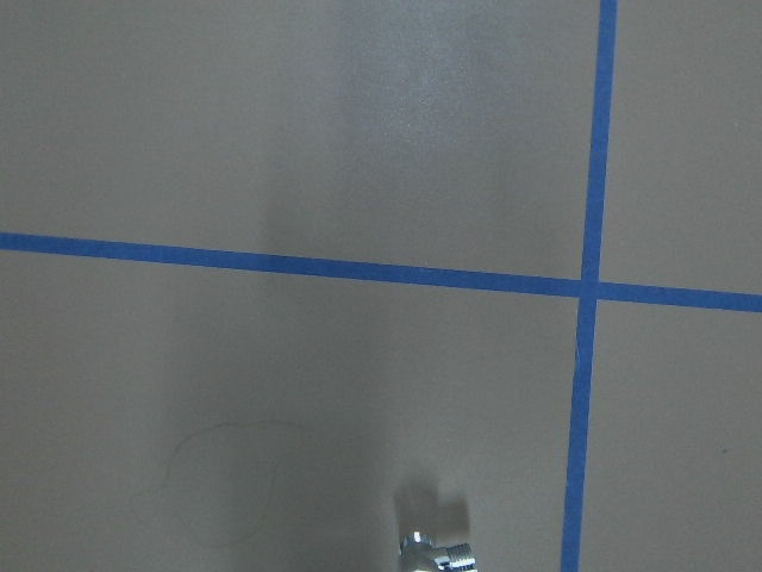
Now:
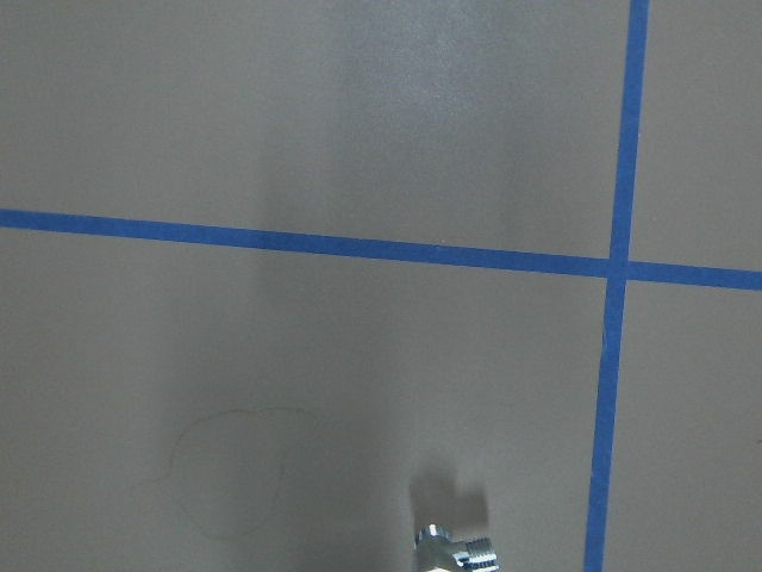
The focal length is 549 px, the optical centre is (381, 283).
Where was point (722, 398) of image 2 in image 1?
[688, 411]
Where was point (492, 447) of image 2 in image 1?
[473, 457]
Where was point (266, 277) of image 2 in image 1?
[260, 296]
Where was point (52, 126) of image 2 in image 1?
[62, 156]
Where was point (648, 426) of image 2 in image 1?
[619, 437]
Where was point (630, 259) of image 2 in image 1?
[600, 280]
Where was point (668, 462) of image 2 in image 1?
[638, 472]
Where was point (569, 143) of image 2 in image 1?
[543, 173]
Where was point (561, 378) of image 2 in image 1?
[537, 392]
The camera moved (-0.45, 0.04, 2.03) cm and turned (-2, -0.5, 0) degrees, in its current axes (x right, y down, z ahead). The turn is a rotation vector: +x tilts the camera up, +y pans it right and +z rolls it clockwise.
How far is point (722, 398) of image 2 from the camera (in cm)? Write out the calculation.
Same point in image 1: (688, 411)
Lens distortion: small
With the camera's turn undone = (688, 411) rotated by (2, 0.5, 0) degrees = (692, 392)
Shift in x = 692 - 722 = -30 px
Pixels from centre = 692 - 381 = 311 px
Depth = (focal length * move right - pixels from centre * move ahead) / shift = (549 * (-0.45) - 311 * 2.03) / (-30) = (-247.05 - 631.33) / (-30) = -878.38 / (-30) = 29.3 cm
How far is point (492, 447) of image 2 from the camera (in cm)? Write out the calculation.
Same point in image 1: (473, 457)
Lens distortion: small
With the camera's turn undone = (473, 457) rotated by (2, 0.5, 0) degrees = (477, 436)
Shift in x = 477 - 492 = -15 px
Pixels from centre = 477 - 381 = 96 px
Depth = (focal length * move right - pixels from centre * move ahead) / shift = (549 * (-0.45) - 96 * 2.03) / (-15) = (-247.05 - 194.88) / (-15) = -441.93 / (-15) = 29.5 cm
